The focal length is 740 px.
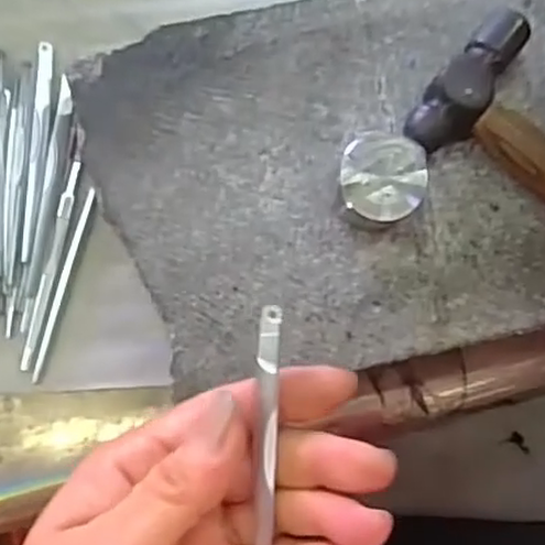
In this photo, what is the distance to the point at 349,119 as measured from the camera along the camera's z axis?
12.13 inches

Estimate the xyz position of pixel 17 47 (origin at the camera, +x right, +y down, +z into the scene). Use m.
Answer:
(-0.118, -0.104, 0.343)

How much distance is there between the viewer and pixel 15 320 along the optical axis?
1.089ft

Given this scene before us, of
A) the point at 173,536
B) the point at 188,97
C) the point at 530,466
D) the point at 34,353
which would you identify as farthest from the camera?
the point at 530,466

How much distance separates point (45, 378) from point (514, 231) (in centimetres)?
21.7

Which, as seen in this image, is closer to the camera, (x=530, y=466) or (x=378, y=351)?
(x=378, y=351)

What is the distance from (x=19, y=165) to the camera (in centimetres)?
33.5

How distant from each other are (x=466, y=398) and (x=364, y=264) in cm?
10.9

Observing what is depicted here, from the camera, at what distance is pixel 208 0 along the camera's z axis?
360mm

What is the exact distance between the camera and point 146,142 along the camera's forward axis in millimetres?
295

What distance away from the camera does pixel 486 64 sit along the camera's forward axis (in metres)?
0.298

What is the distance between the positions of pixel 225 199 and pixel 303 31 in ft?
0.249

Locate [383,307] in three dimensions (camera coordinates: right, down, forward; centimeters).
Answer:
(4.5, 1.5, 30.2)

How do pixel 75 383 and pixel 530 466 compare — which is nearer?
pixel 75 383

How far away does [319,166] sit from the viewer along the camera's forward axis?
305mm

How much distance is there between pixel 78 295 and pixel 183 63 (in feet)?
0.382

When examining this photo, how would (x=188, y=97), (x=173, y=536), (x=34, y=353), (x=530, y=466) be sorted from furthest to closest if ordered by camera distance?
(x=530, y=466)
(x=34, y=353)
(x=188, y=97)
(x=173, y=536)

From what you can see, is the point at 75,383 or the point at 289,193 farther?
the point at 75,383

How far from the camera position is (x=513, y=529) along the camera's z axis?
443 mm

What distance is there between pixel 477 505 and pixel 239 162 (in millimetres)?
240

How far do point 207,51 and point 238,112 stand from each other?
0.090ft

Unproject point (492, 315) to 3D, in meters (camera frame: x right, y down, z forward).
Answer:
(0.090, 0.018, 0.309)

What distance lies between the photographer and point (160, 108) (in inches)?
11.71
